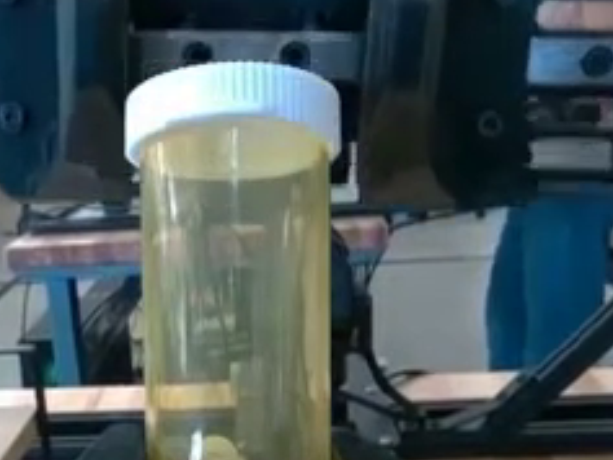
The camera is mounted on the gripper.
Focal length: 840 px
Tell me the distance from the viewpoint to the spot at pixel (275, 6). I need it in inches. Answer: I'd estimate 7.0 inches.
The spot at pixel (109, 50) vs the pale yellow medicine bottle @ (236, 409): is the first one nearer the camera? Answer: No.
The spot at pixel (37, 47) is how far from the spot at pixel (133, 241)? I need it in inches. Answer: 60.8 inches
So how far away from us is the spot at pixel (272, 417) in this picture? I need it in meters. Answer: Around 0.102 meters.
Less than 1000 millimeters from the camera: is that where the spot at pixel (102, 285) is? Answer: No.
